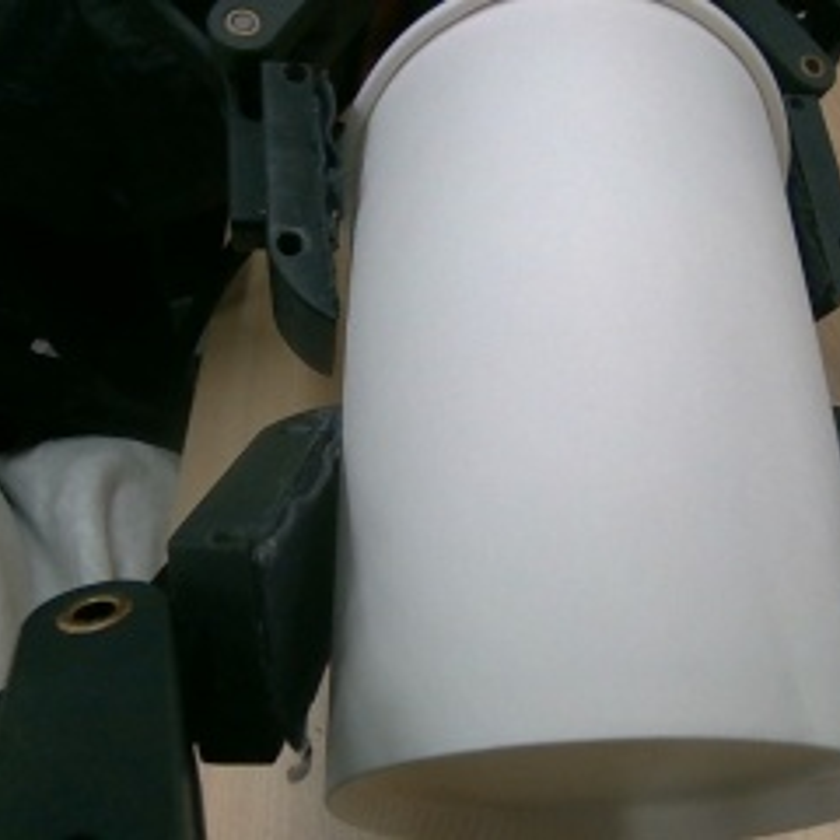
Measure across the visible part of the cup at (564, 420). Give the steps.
Actual size ≈ 5.2 cm
Edges: (344, 420), (834, 420)
Size in pixels = 834 - 344 = 490 px
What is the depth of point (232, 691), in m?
0.07
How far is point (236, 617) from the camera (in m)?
0.07
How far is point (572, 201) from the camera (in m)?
0.08
